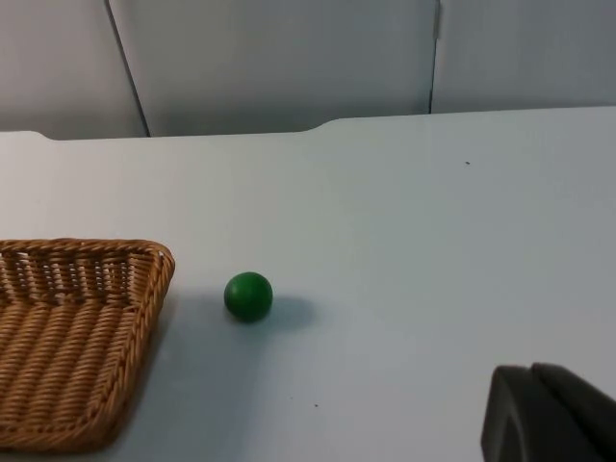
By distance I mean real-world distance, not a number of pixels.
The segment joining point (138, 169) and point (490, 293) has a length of 18in.
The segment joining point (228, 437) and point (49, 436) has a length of 5in.
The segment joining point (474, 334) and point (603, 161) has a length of 12in.
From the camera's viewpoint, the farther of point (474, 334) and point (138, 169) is point (138, 169).
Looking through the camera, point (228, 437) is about 18in away.
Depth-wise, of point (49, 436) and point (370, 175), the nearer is point (49, 436).
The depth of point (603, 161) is 27in.
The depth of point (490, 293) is 21in.
